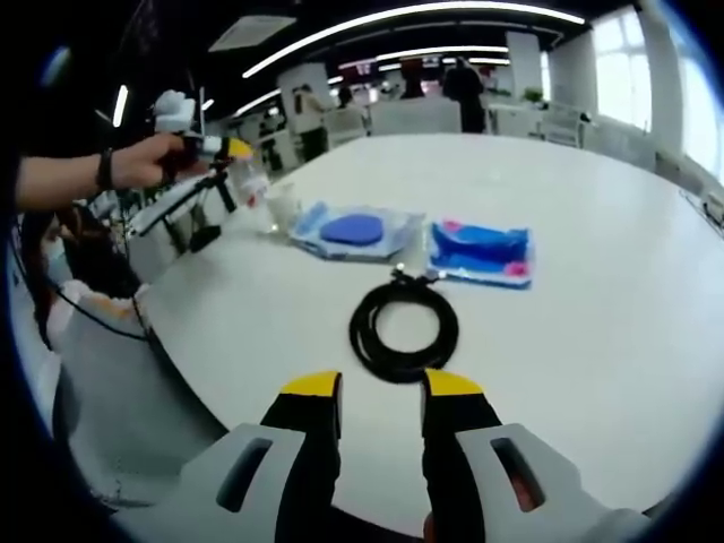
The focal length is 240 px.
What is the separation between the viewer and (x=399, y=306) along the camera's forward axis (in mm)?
253

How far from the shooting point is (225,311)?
29.4cm

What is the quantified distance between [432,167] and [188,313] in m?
0.625

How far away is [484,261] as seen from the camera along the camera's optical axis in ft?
0.885

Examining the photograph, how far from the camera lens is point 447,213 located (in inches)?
15.02

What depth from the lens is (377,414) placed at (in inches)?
6.59

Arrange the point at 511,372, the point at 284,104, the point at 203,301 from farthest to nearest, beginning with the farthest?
1. the point at 284,104
2. the point at 203,301
3. the point at 511,372

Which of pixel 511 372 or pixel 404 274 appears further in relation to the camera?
pixel 404 274

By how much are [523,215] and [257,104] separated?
5.225m

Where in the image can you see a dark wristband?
(105, 170)

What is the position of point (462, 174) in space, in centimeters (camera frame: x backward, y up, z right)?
(-50.7, 21.2, 20.6)

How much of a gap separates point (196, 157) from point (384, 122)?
1050mm

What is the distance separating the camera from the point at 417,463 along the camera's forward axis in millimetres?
129

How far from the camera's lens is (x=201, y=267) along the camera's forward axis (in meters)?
0.410

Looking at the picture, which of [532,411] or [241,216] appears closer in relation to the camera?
[532,411]

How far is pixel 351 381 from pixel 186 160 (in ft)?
1.266

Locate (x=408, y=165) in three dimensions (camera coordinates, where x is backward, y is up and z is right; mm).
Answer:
(-611, 272, 95)

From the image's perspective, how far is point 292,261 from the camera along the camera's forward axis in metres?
0.355
